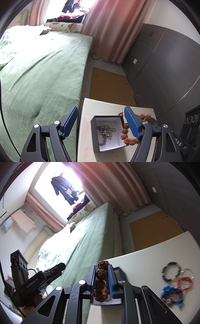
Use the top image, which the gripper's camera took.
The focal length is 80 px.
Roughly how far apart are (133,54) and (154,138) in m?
1.434

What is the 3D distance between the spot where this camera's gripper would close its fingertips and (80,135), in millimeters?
160

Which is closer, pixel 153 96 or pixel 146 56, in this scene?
pixel 153 96

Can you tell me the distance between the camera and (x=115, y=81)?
1237 millimetres

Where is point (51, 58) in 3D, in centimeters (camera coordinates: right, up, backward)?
(-33.6, 19.6, -42.9)

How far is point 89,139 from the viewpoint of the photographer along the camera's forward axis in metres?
0.208

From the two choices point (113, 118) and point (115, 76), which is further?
point (115, 76)

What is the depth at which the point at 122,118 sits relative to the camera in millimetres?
248

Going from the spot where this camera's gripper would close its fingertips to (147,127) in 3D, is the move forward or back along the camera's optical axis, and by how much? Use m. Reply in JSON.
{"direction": "back", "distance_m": 0.068}

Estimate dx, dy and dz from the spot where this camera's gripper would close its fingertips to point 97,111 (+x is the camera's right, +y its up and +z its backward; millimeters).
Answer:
(-11, -63, -165)

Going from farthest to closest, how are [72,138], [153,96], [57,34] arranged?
[57,34] → [153,96] → [72,138]

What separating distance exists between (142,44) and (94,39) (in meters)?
0.896

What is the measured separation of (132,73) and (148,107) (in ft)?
2.286

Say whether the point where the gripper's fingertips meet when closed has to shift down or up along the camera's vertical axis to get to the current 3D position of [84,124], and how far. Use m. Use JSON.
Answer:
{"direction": "down", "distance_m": 0.095}

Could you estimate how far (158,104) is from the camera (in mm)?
646

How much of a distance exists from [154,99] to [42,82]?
101.1 cm

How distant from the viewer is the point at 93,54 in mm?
1503

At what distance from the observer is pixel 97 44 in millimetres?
1344

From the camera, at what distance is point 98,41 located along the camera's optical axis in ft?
4.227

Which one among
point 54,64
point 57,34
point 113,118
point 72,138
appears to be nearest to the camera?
point 72,138

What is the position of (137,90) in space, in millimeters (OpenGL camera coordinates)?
(548, -57, -1062)

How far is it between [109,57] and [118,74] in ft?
1.402

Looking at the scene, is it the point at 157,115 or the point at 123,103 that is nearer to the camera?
the point at 157,115

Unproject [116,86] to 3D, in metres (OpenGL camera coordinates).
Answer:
(0.233, -0.007, -1.133)

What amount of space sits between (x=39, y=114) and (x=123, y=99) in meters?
0.964

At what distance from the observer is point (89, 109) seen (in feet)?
0.947

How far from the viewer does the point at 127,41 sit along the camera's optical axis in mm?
1259
